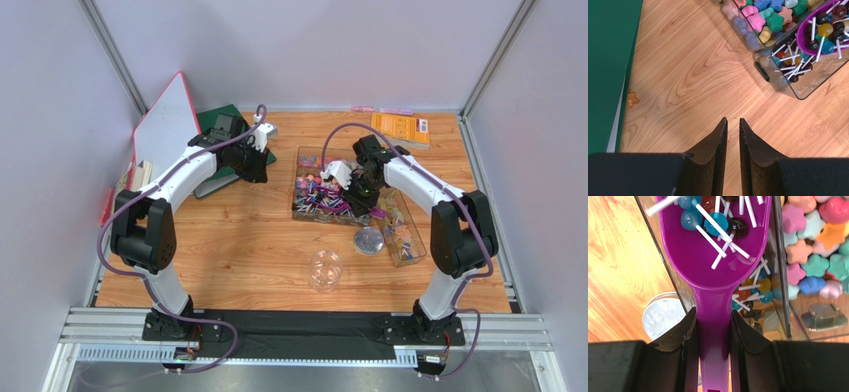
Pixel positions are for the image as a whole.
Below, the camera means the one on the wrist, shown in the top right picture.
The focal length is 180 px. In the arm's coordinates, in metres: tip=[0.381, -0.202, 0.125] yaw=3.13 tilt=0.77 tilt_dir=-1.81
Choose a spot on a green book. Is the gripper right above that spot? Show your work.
Green book: pixel (590, 61)
Going straight down, the gripper lands at: (717, 102)
Gap right in the picture ~ -0.141 m
Gap up in the picture ~ 0.052 m
Picture right, in the arm's axes = (cos(yaw), sin(yaw)) = (cos(3.13), sin(3.13)) = (-1.000, 0.012)
Picture up, in the arm's axes = (-sin(yaw), cos(yaw)) = (-0.012, -1.000)
Move = gap right * picture right + gap up * picture up = -0.141 * (-1.000, 0.012) + 0.052 * (-0.012, -1.000) = (0.140, -0.054) m
Goal = tip + move = (0.381, -0.202) + (0.140, -0.054) = (0.521, -0.256) m
Length of the move = sqrt(0.140**2 + (-0.054)**2) = 0.150 m
Lined up (within 0.02 m)? 0.150 >= 0.02, so no
